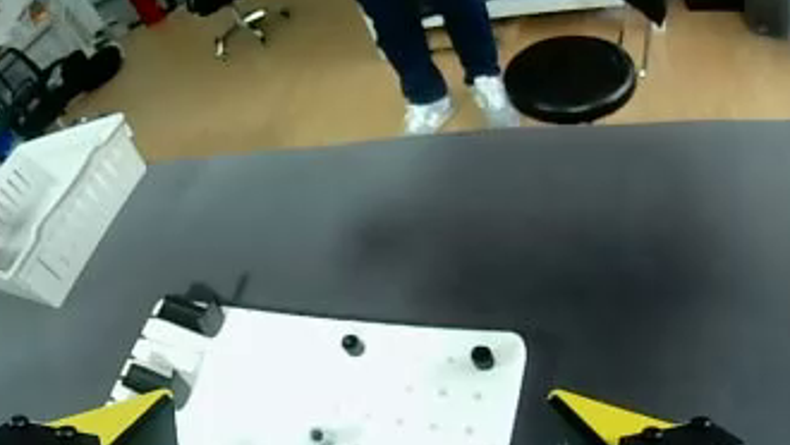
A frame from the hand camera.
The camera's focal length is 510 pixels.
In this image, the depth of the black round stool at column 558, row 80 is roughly 41.2 inches.
